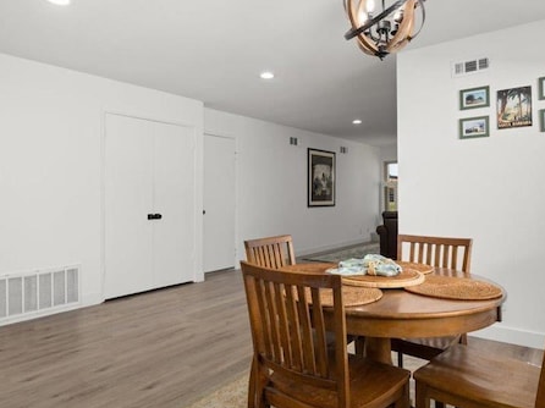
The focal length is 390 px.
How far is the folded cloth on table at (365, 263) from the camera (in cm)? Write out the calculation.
Endpoints: (327, 270), (402, 270)
Physical span ≈ 38.2 cm
Apparent span = 402 − 327 = 75 px
Depth = focal length × physical span / apparent span = 390 × 38.2 / 75 = 198.6 cm
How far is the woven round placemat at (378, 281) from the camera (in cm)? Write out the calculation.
Endpoints: (345, 284), (423, 273)
Physical span ≈ 36.5 cm
Apparent span = √((423 − 345)² + (284 − 273)²) = 79 px
Depth = focal length × physical span / apparent span = 390 × 36.5 / 79 = 180.2 cm
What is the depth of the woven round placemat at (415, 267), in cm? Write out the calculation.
Endpoints: (396, 261), (433, 271)
Physical span ≈ 22.0 cm
Apparent span = √((433 − 396)² + (271 − 261)²) = 38 px
Depth = focal length × physical span / apparent span = 390 × 22.0 / 38 = 225.8 cm
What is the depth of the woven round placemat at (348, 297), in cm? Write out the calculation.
Endpoints: (306, 295), (382, 295)
Physical span ≈ 31.0 cm
Apparent span = 382 − 306 = 76 px
Depth = focal length × physical span / apparent span = 390 × 31.0 / 76 = 159.1 cm
